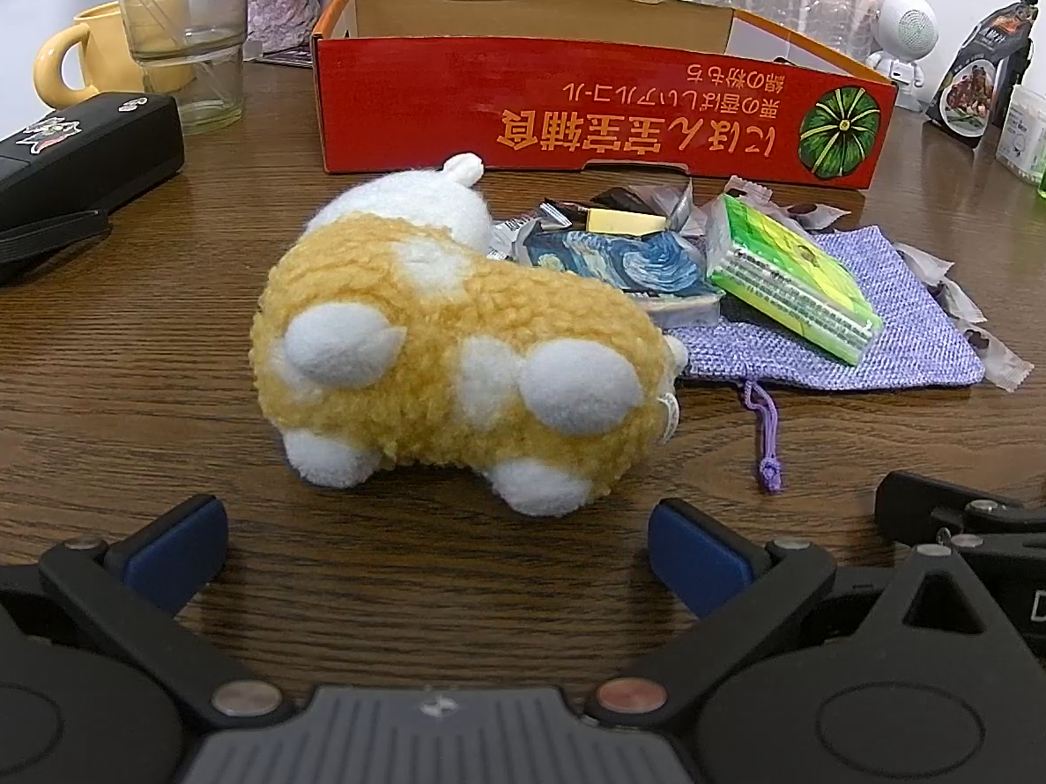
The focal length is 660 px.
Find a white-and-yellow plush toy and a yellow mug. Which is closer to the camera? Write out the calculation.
White-and-yellow plush toy: pixel (394, 343), depth ≈ 13.7 cm
Yellow mug: pixel (105, 60), depth ≈ 41.9 cm
Compare the depths: 13.7 < 41.9
Closer to the camera: white-and-yellow plush toy
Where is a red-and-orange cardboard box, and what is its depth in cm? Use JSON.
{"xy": [424, 72], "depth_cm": 27.1}
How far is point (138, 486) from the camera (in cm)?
16.4
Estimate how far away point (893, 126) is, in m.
0.484
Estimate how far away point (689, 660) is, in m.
0.065
